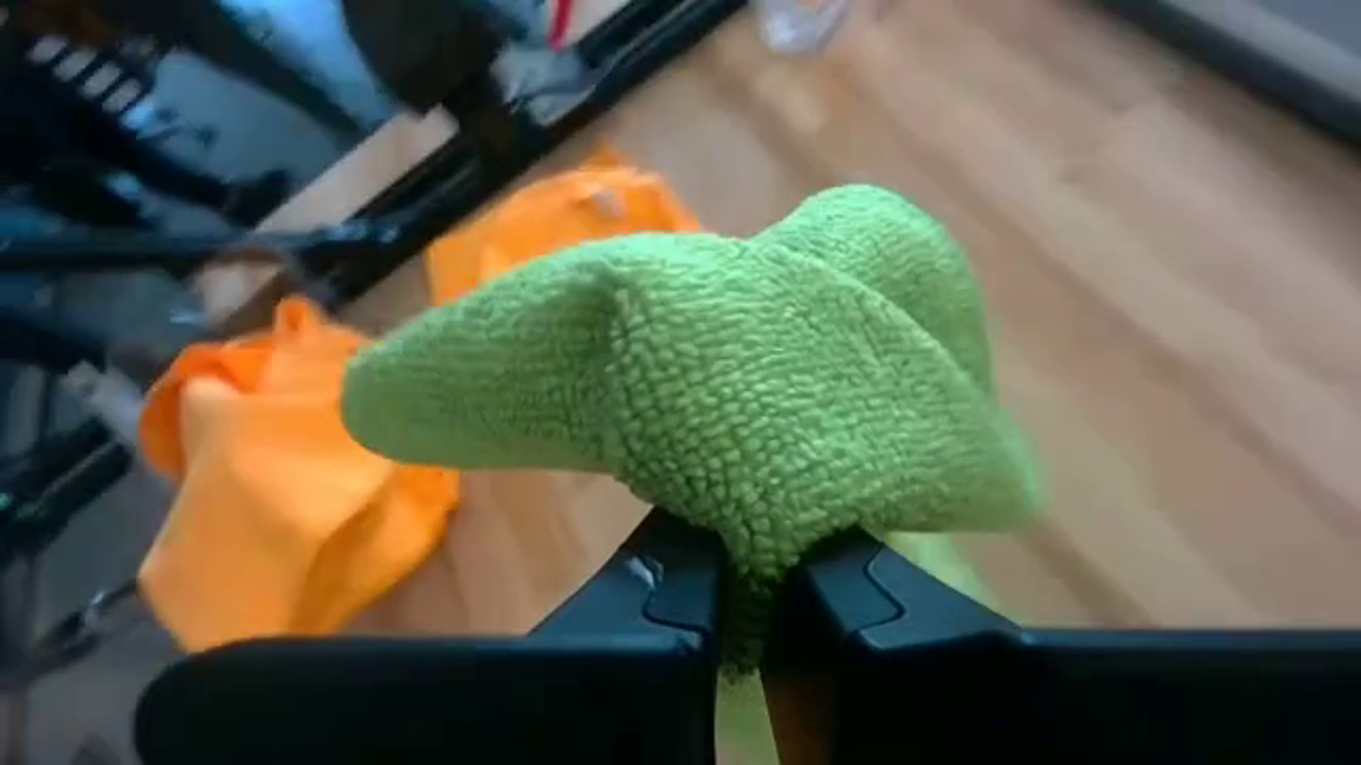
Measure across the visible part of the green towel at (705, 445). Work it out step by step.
Real size ≈ 4.9 cm
Edges: (608, 238), (773, 590)
Size in pixels = √((773 − 608)² + (590 − 238)²) = 389 px
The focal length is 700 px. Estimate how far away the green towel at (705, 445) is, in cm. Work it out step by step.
Depth = focal length × real size ÷ size in pixels = 700 × 4.9 ÷ 389 = 8.8 cm
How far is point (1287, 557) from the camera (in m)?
0.291
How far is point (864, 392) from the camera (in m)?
0.089
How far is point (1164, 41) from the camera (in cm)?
40.4
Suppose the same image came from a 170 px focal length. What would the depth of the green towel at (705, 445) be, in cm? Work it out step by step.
Depth = focal length × real size ÷ size in pixels = 170 × 4.9 ÷ 389 = 2.1 cm
